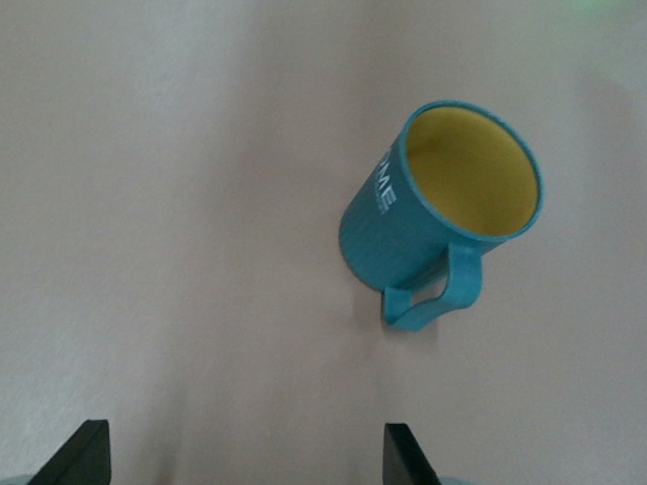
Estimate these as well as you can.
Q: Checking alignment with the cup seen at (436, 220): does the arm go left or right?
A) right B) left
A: A
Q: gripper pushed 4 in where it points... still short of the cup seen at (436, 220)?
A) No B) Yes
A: A
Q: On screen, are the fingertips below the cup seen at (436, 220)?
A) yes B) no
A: A
